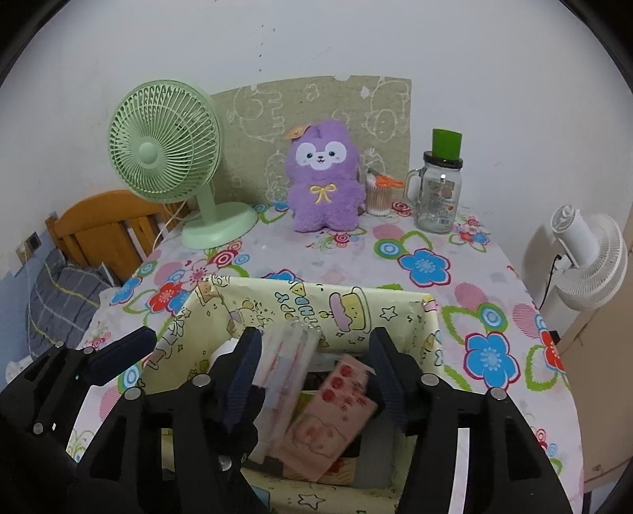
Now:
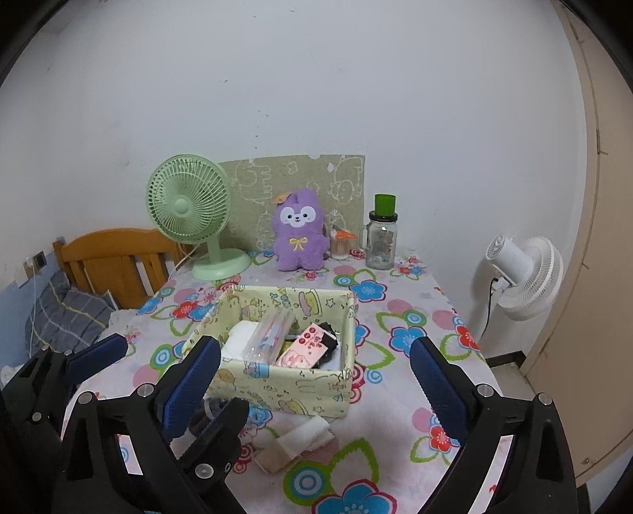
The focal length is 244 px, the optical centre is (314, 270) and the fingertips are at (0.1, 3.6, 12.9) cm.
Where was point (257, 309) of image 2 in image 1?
[255, 315]
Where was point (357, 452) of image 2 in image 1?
out of view
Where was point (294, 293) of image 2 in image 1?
[322, 295]
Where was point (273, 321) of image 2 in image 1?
[278, 351]
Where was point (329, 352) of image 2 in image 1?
[379, 412]
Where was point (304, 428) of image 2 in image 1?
out of view
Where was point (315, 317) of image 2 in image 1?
[359, 334]
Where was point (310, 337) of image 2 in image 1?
[344, 387]
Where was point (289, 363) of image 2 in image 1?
[307, 439]
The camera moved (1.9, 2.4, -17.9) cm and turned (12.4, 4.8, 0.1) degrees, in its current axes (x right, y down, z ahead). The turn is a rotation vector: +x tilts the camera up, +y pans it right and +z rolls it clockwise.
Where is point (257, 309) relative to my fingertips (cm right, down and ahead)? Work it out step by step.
Match in image 1: (255, 315)
Lens distortion: small
Without the rotation = (255, 315) rotated by (-12.4, -4.8, -0.1) degrees = (228, 375)
Parallax in y = 375 − 309 = 66 px
Pixels from centre = 375 − 270 = 105 px
Depth = (focal length × move down − pixels from centre × move ahead) / parallax = (244 × 2.4 − 105 × (-17.9)) / 66 = (585.6 − (-1879.5)) / 66 = 2465.1 / 66 = 37.4 cm
Right of the camera ≈ -9.0 cm
Down from the camera ≈ 6.1 cm
From the fingertips = (right, down, depth) − fingertips = (-9.0, 6.1, 37.4) − (0.1, 3.6, 12.9) = (-9.1, 2.5, 24.5) cm
Is that point where the fingertips would close? no
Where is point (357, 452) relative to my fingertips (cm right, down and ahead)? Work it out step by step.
Match in image 1: out of view, so can't triangulate
Depth by eye ≈ 21.8 cm
Right of the camera ≈ 4.8 cm
Down from the camera ≈ 20.6 cm
From the fingertips = (right, down, depth) − fingertips = (4.8, 20.6, 21.8) − (0.1, 3.6, 12.9) = (4.7, 17.0, 8.9) cm
Is that point where the fingertips would close? no
